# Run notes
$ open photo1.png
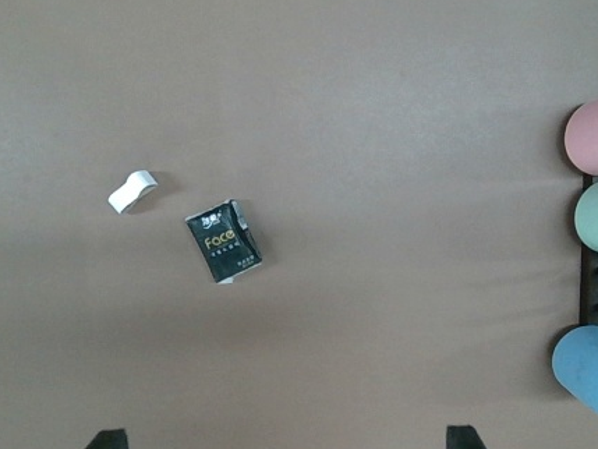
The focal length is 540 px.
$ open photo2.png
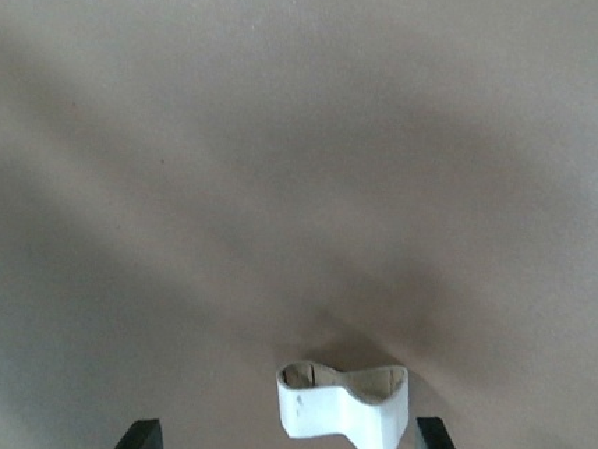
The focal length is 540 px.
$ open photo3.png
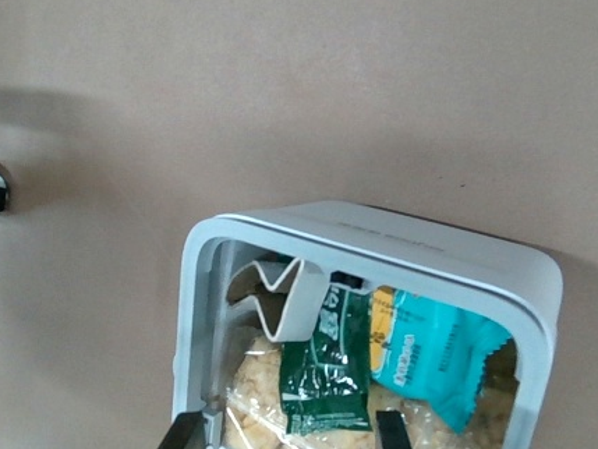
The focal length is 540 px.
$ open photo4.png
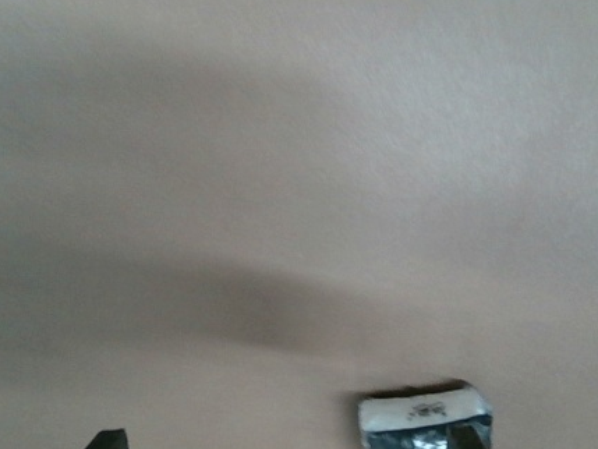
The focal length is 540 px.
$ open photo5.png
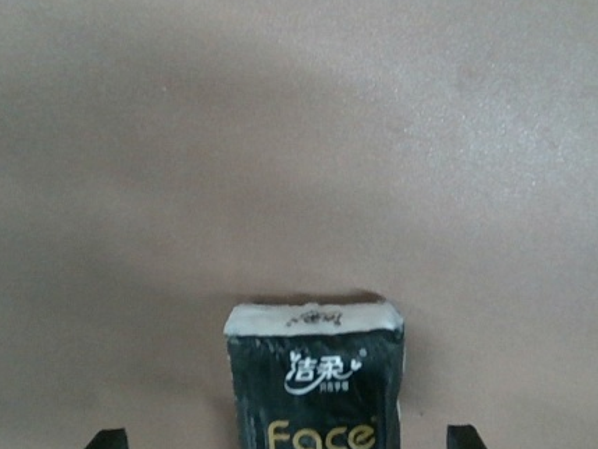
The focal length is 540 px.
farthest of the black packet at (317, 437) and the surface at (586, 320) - the surface at (586, 320)
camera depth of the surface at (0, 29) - 16cm
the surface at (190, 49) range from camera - 16cm
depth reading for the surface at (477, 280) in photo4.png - 22cm
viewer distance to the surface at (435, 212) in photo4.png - 21cm
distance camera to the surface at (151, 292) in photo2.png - 25cm
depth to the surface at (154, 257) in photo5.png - 17cm
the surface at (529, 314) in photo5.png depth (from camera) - 17cm
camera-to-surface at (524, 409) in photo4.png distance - 23cm
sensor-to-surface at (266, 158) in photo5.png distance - 17cm
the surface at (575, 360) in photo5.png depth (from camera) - 18cm
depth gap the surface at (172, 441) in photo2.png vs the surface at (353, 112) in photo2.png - 4cm
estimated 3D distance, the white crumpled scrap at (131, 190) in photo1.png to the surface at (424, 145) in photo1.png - 30cm
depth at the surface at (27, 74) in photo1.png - 58cm
